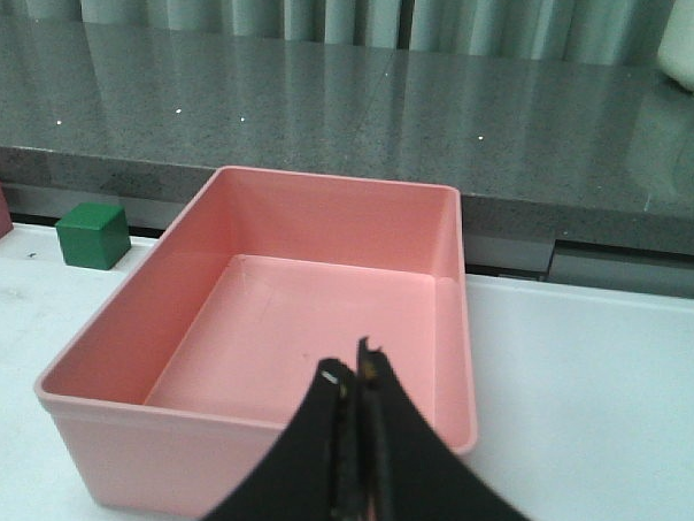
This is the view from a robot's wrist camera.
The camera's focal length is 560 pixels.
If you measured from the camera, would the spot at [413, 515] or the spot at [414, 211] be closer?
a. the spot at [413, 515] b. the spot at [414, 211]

a

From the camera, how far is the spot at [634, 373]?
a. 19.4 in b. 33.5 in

a

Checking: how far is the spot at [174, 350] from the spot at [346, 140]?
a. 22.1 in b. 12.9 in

b

